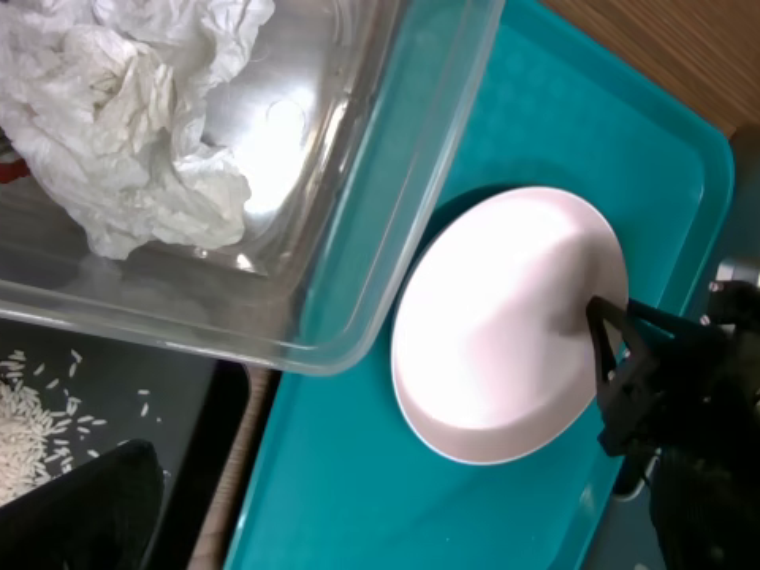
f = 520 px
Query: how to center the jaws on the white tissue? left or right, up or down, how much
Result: 0.103 meters to the left / 0.063 meters up
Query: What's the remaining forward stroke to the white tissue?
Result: 0.120 meters
